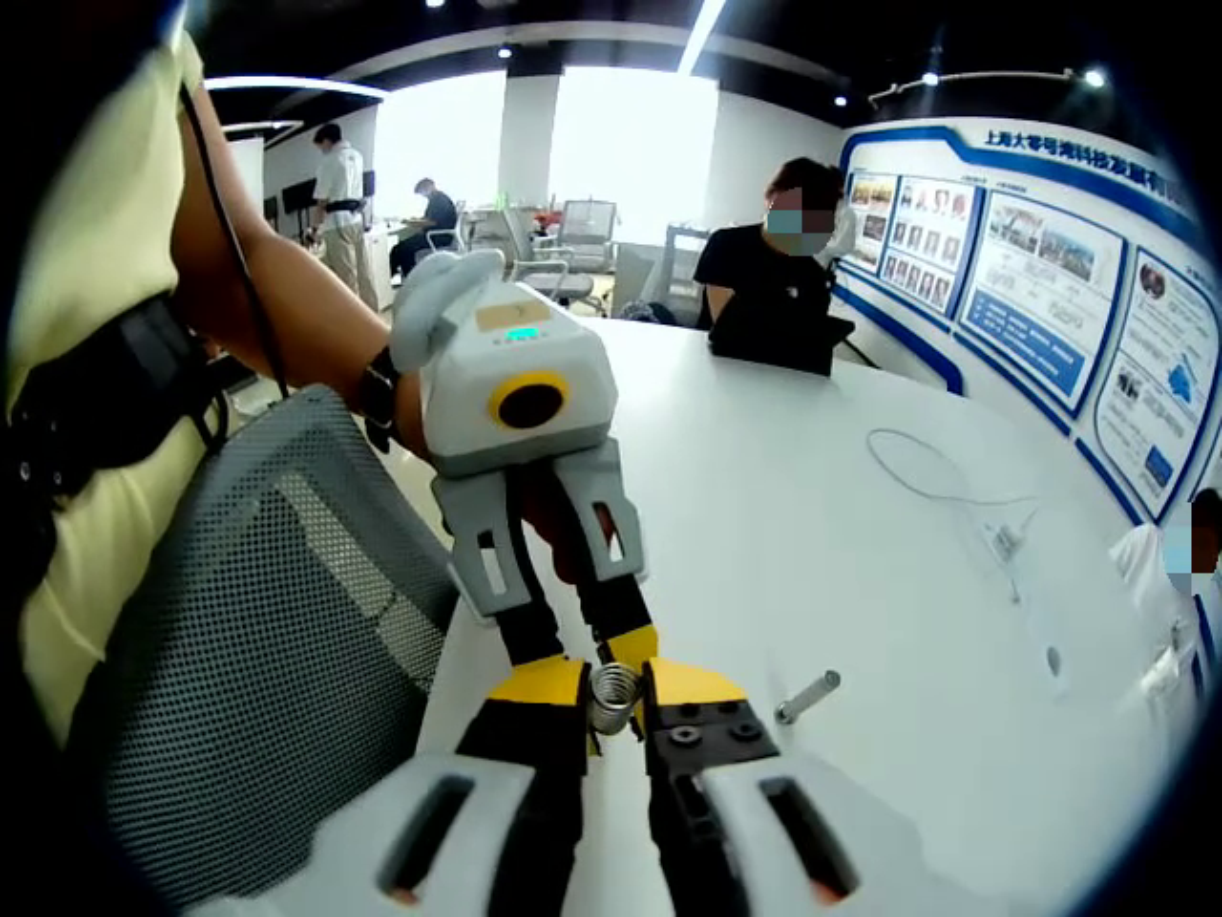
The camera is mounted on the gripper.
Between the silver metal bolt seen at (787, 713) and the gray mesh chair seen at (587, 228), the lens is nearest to the silver metal bolt.
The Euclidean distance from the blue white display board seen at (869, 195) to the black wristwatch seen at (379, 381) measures 442.5 cm.
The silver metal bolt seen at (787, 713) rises 5.9 cm from the table.
